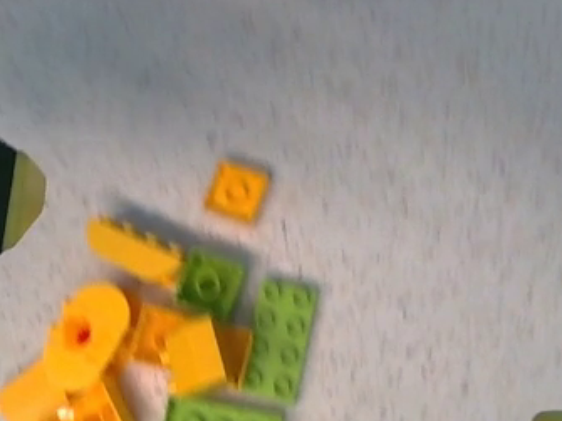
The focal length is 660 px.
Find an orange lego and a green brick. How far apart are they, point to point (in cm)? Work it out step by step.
Orange lego: pixel (239, 190), depth ≈ 38.8 cm
Green brick: pixel (282, 321), depth ≈ 36.0 cm
Offset across the image ≈ 7.5 cm
Depth offset = 38.8 − 36.0 = 2.8 cm
Total distance = √(offset across the image² + depth offset²) = √(7.5² + 2.8²) = 8.0 cm
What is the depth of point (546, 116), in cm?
36.3
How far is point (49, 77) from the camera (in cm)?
45.4
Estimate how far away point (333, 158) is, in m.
0.388
